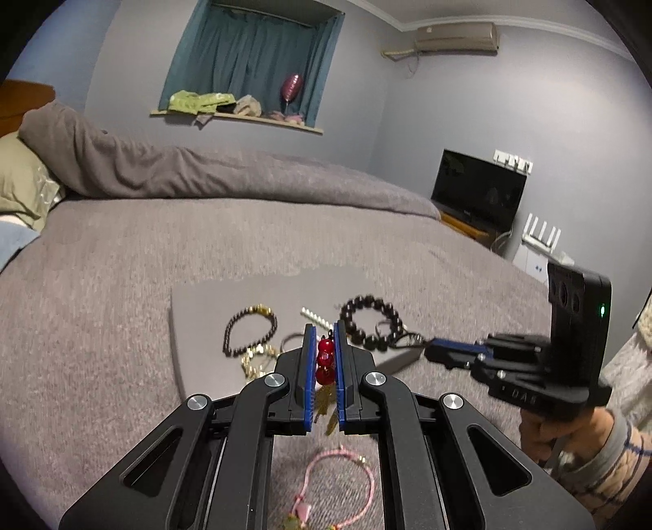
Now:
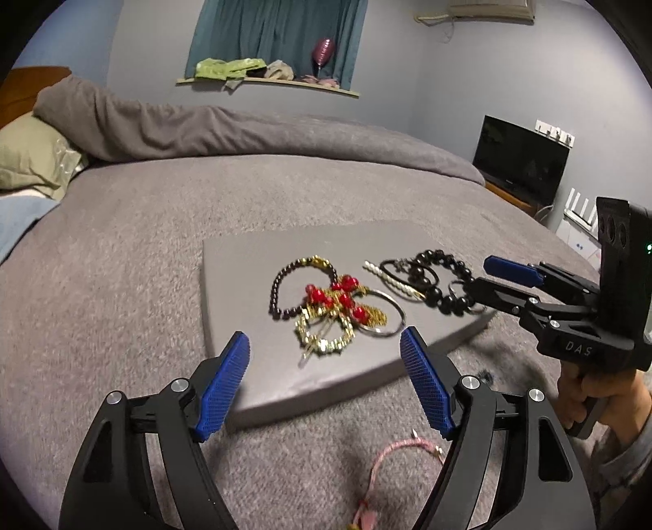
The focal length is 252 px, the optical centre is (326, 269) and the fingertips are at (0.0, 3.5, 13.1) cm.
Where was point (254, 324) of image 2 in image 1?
[212, 359]
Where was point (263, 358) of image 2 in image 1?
[216, 386]
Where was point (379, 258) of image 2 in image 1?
[316, 303]
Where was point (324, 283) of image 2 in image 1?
[267, 328]
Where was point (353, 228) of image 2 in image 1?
[297, 277]
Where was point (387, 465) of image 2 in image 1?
[318, 470]
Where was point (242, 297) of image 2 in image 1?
[202, 338]
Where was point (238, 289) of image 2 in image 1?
[199, 332]
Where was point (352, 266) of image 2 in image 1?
[291, 313]
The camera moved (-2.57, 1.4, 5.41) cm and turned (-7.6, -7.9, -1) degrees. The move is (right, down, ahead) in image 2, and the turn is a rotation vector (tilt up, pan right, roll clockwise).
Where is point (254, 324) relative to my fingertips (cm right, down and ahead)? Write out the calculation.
Same point in image 1: (212, 359)
Lens distortion: too large to triangulate
Depth ≈ 16.4 cm
Right of the camera ≈ -4.9 cm
Down from the camera ≈ 3.7 cm
Offset = (right, down, depth) − fingertips = (-4.9, 3.7, 16.4) − (0.0, 3.5, 13.1) = (-4.9, 0.2, 3.3) cm
Between the fingers? no
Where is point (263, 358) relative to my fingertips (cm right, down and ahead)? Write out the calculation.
Same point in image 1: (216, 386)
Lens distortion: too large to triangulate
Depth ≈ 14.5 cm
Right of the camera ≈ -3.9 cm
Down from the camera ≈ 5.4 cm
Offset = (right, down, depth) − fingertips = (-3.9, 5.4, 14.5) − (0.0, 3.5, 13.1) = (-3.9, 1.9, 1.4) cm
Between the fingers? no
